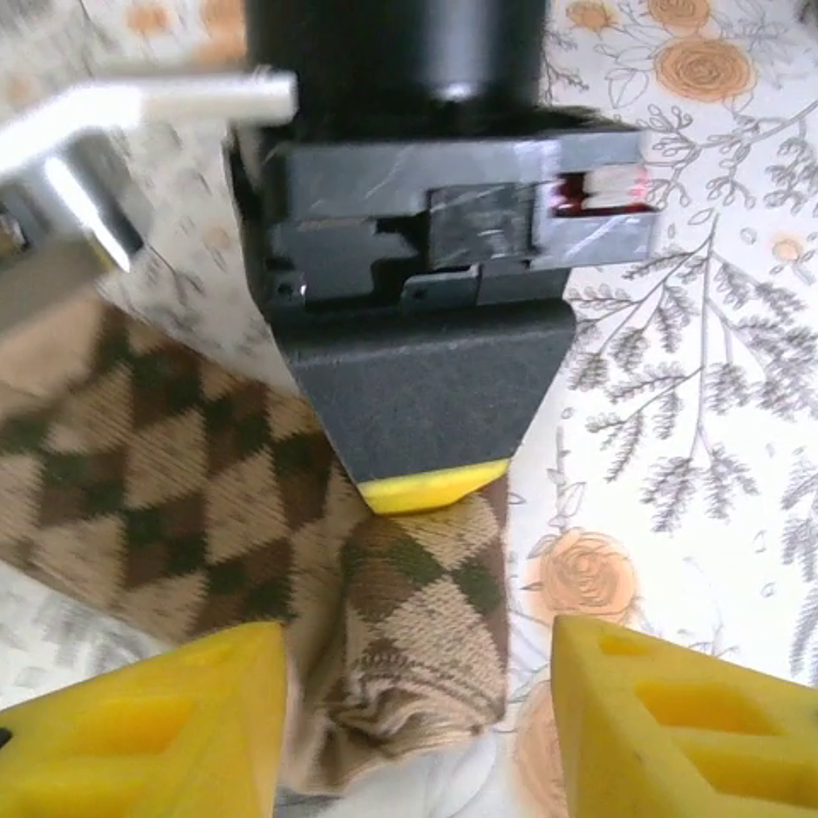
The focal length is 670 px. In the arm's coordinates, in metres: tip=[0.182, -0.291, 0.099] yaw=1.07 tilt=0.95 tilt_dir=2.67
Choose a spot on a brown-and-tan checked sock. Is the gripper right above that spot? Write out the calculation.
Brown-and-tan checked sock: at (174, 493)
Where the gripper would land: (425, 684)
Offset right in the picture ~ -0.071 m
Offset up in the picture ~ 0.056 m
Picture right, in the arm's axes = (cos(yaw), sin(yaw)) = (cos(1.07), sin(1.07)) = (0.480, 0.877)
Picture up, in the arm's axes = (-sin(yaw), cos(yaw)) = (-0.877, 0.480)
Move = offset right * picture right + offset up * picture up = -0.071 * (0.480, 0.877) + 0.056 * (-0.877, 0.480) = (-0.083, -0.035) m
Target = tip + move = (0.182, -0.291) + (-0.083, -0.035) = (0.099, -0.326) m
Length of the move = sqrt((-0.083)**2 + (-0.035)**2) = 0.090 m
Lined up (within 0.02 m)? 0.090 >= 0.02, so no
